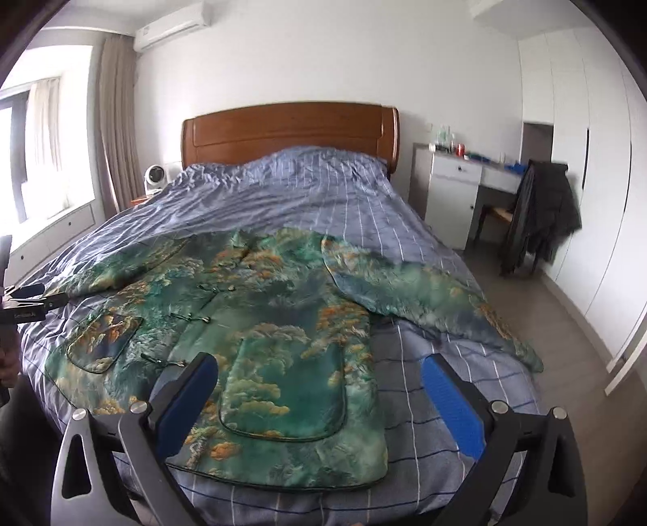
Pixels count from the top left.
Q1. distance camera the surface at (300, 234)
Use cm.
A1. 62.4 centimetres

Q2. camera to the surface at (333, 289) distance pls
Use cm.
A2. 43.6 centimetres

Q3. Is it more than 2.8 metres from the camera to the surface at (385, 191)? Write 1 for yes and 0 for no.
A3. 0

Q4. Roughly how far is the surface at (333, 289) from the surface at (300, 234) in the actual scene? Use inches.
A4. 9.5 inches

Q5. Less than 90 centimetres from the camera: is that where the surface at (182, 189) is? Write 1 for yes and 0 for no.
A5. 0

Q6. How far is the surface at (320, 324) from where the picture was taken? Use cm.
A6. 35.6 centimetres

